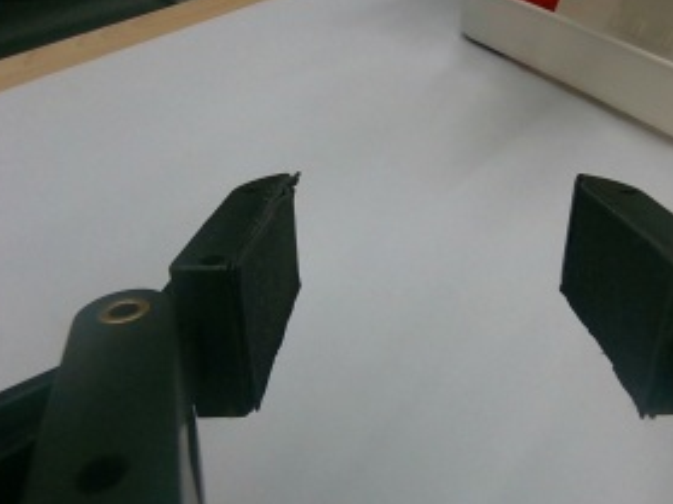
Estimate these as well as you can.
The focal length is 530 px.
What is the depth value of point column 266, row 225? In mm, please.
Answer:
The depth is 90 mm.
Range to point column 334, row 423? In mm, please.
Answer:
About 210 mm from the camera.
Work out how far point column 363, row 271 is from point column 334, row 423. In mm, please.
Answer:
Best guess: 78 mm.
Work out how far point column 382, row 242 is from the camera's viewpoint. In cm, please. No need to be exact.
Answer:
It's roughly 27 cm from the lens.
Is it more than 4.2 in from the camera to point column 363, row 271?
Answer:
yes
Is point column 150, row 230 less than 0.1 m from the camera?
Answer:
no
